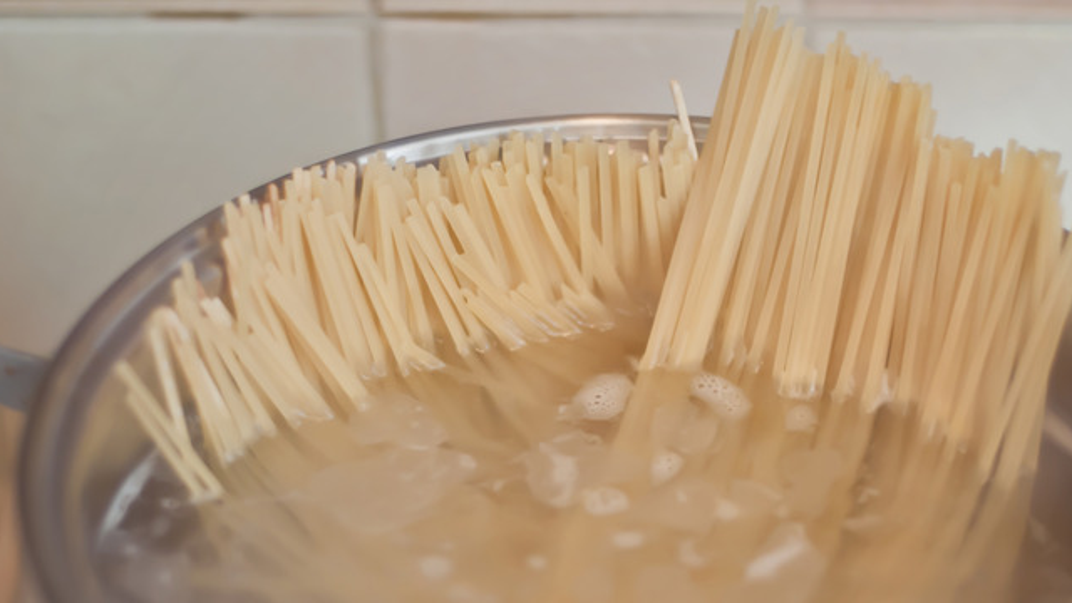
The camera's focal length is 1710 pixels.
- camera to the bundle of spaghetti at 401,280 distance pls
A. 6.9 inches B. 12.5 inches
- B. 12.5 inches
